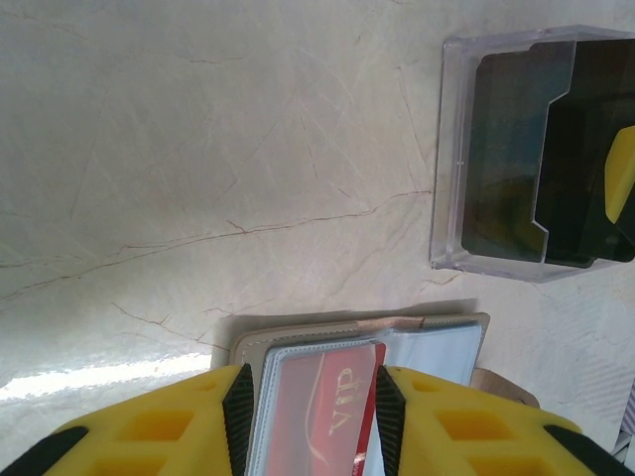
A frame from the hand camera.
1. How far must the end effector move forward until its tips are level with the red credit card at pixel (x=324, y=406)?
1.7 inches
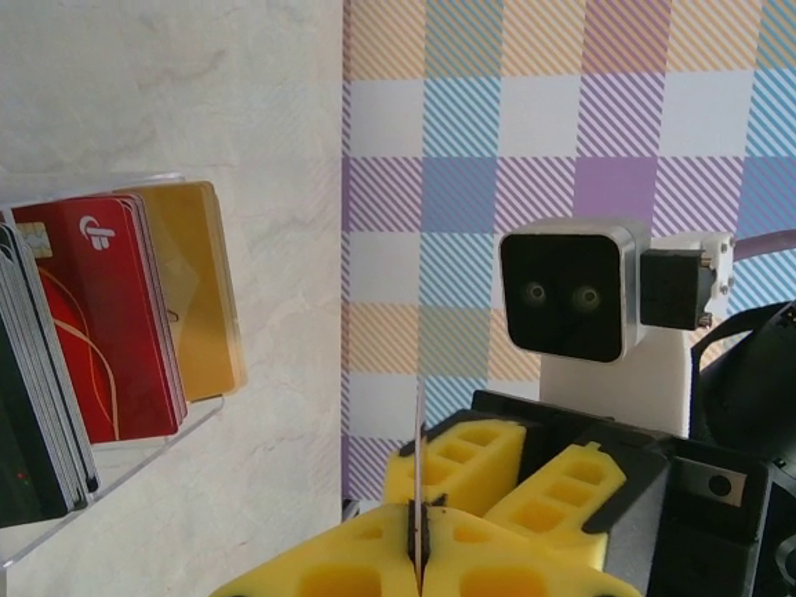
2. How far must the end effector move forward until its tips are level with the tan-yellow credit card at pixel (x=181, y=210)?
5.0 inches
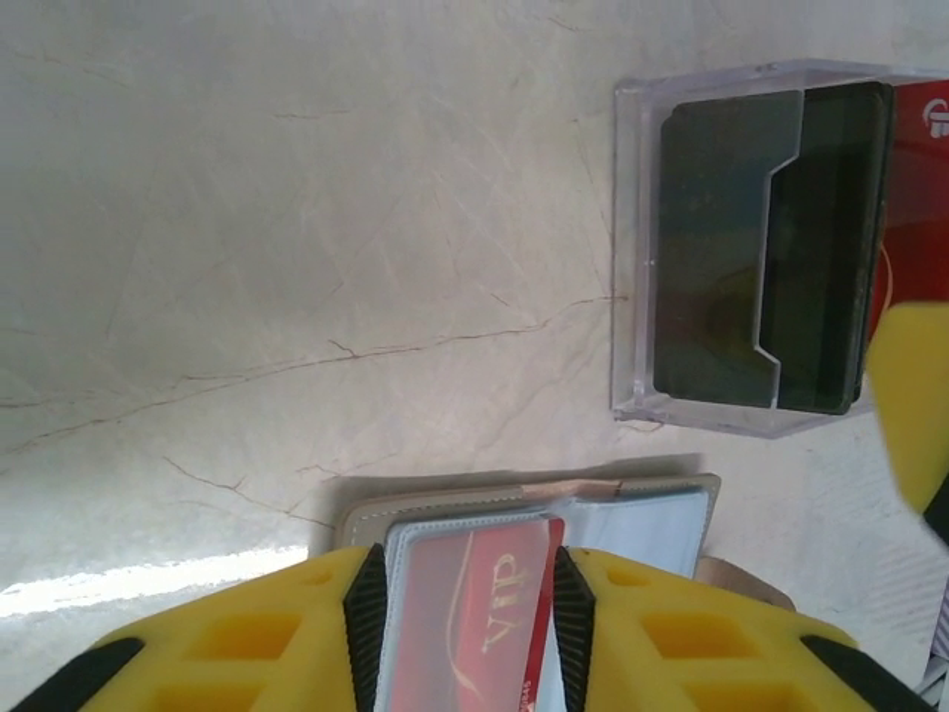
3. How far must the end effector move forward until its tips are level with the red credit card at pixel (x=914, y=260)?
4.1 inches
